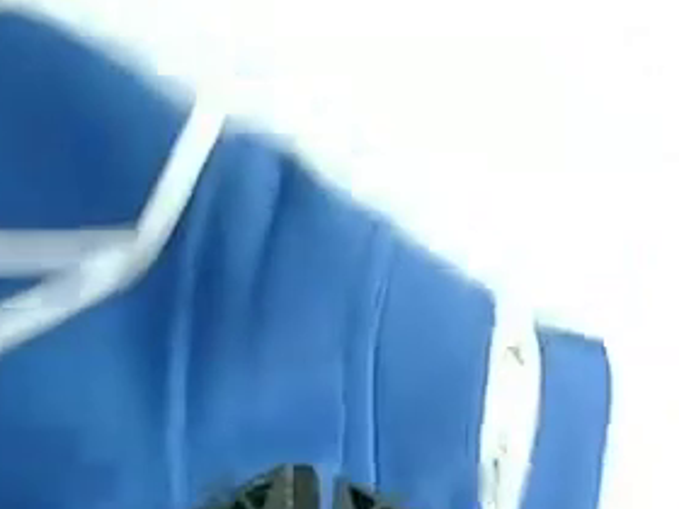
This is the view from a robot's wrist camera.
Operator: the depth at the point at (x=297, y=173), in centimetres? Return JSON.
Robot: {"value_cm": 17.9}
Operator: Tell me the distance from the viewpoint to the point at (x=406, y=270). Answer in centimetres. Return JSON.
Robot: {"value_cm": 17.7}
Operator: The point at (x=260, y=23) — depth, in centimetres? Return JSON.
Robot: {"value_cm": 18.2}
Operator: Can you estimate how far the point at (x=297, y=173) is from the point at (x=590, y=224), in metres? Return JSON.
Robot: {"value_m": 0.051}
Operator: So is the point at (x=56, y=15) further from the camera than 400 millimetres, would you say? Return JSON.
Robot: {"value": false}
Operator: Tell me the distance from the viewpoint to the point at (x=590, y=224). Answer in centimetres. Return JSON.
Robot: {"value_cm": 18.6}
